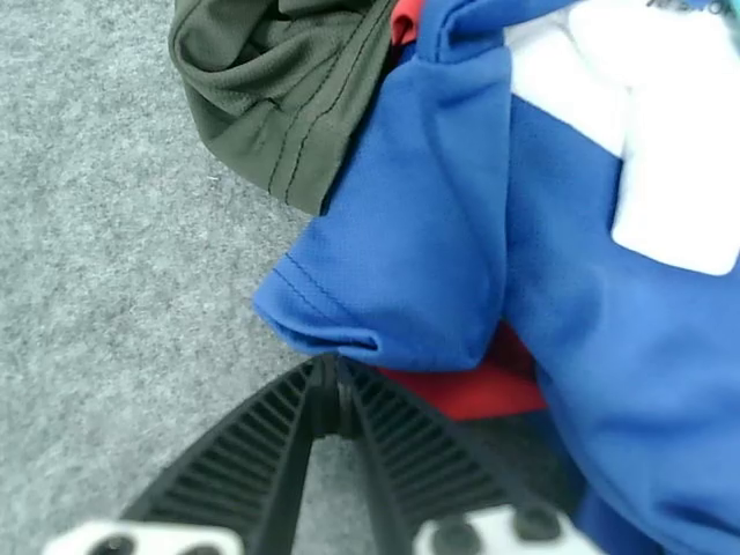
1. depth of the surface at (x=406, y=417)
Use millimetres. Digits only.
102
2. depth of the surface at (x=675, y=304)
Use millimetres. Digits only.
115
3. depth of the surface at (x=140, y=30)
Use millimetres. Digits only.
203
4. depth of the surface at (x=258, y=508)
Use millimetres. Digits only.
82
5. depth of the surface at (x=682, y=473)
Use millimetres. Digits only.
107
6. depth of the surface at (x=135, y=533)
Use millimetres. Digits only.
70
